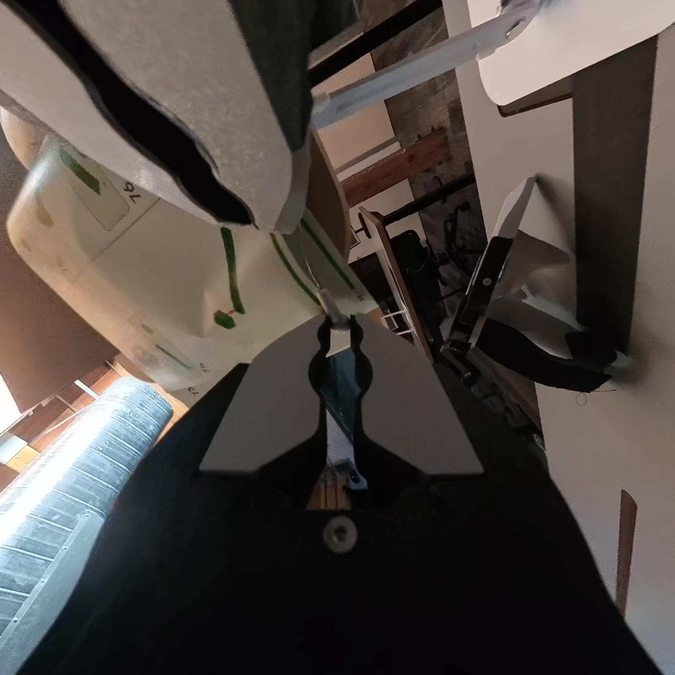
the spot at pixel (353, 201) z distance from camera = 210 centimetres
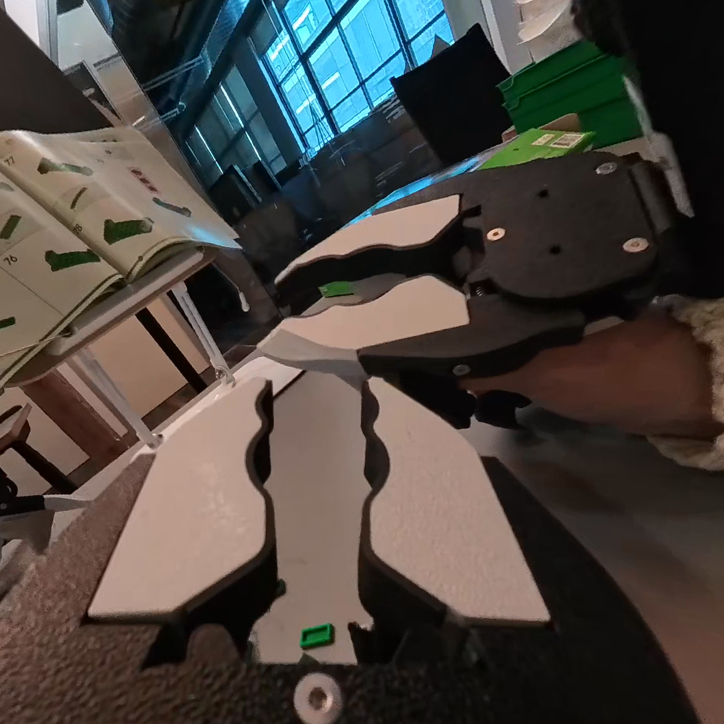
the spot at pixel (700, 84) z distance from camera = 11 centimetres
